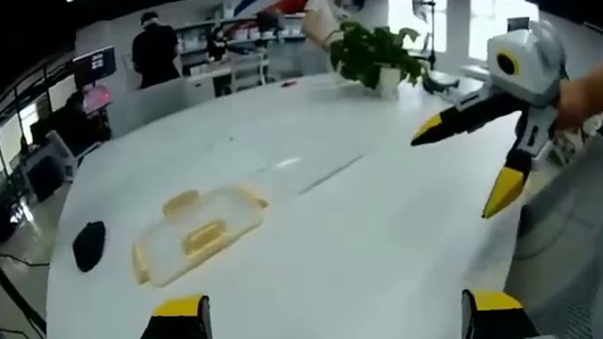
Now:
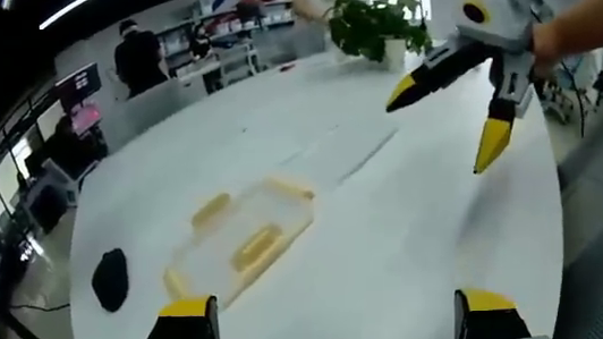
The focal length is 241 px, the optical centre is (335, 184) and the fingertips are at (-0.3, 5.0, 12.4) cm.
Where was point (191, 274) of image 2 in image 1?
[152, 251]
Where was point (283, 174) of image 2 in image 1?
[250, 182]
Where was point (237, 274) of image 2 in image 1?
[185, 257]
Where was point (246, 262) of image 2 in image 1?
[193, 248]
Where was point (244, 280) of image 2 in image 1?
[190, 262]
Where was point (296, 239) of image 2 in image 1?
[240, 238]
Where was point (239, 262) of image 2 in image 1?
[188, 247]
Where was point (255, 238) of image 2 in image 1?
[203, 229]
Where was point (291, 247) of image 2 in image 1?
[235, 244]
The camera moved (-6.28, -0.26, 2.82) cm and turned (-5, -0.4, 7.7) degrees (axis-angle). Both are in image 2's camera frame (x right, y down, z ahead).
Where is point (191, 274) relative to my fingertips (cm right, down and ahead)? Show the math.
Match in image 1: (152, 251)
Lens distortion: too large to triangulate
Estimated depth: about 22.1 cm
Right of the camera: about -16.2 cm
Down from the camera: about 10.0 cm
From the fingertips = (right, down, depth) - fingertips = (-16.2, 10.0, 22.1) - (-0.3, 5.0, 12.4) = (-15.9, 5.0, 9.7) cm
Would closing now pinch that exact spot? no
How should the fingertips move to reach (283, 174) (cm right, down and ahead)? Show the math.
Match in image 1: (250, 182)
Lens distortion: too large to triangulate
Estimated depth: about 34.6 cm
Right of the camera = (x - centre x) * depth / focal length = (283 - 335) * 34.6 / 241 = -7.5 cm
Down from the camera = (y - centre y) * depth / focal length = (174 - 184) * 34.6 / 241 = -1.4 cm
From the fingertips = (right, down, depth) - fingertips = (-7.5, -1.4, 34.6) - (-0.3, 5.0, 12.4) = (-7.2, -6.4, 22.2) cm
Would closing now pinch that exact spot? no
